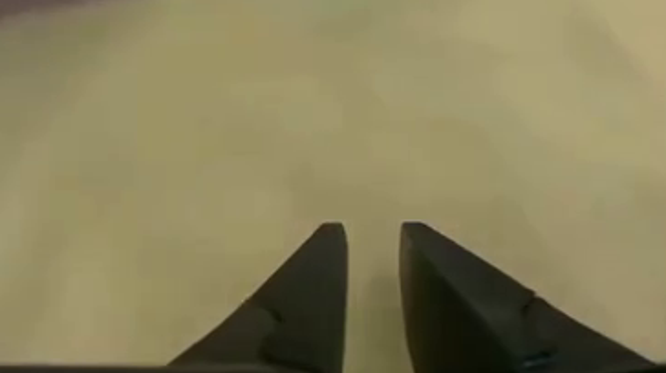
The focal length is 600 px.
### How far apart are the jaw tips and the cloth at (372, 249)? Report lengths in mm.
The straight-line distance between the gripper tips and the cloth at (372, 249) is 23 millimetres.

